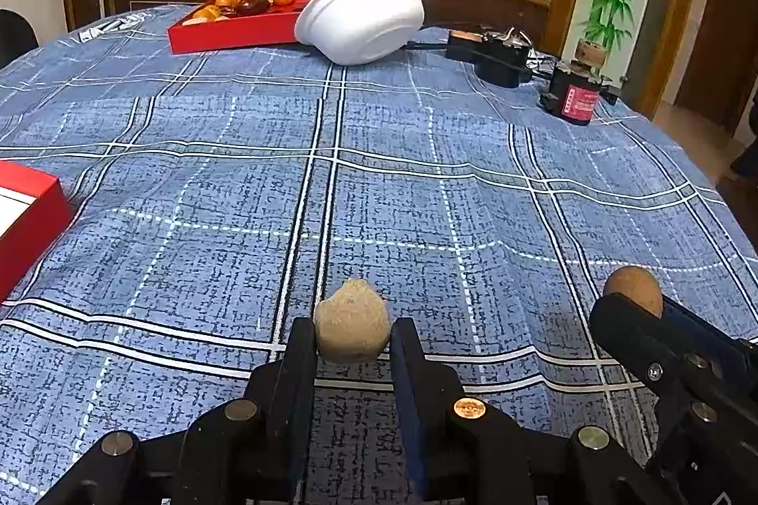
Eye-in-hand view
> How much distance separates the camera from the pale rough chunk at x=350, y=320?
around 117 mm
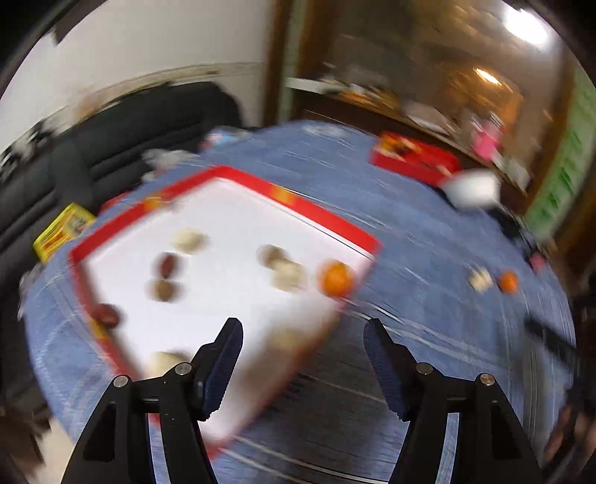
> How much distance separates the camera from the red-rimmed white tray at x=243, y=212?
around 279 mm
